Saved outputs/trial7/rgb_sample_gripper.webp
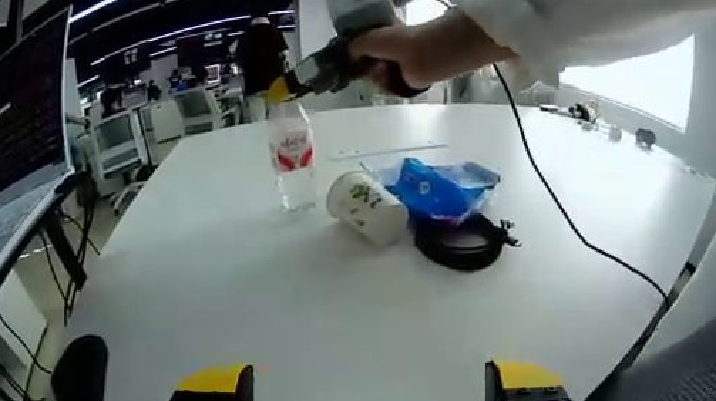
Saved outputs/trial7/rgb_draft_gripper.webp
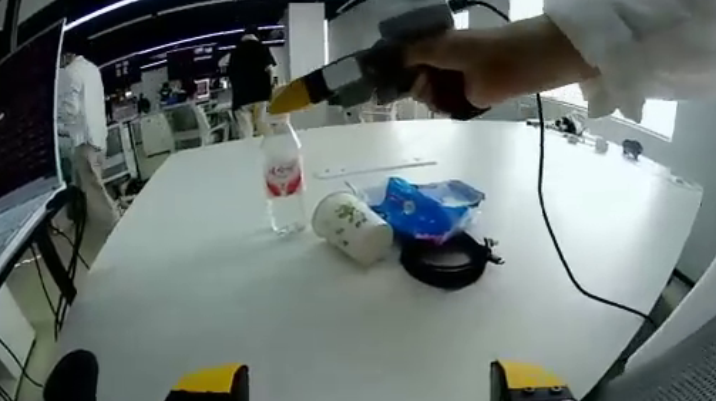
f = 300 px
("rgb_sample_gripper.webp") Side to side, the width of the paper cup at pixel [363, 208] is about 5.8cm.
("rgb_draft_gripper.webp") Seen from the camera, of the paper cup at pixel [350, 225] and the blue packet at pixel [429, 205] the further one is the blue packet.
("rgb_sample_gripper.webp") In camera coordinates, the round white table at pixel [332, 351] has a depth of 22.7cm.
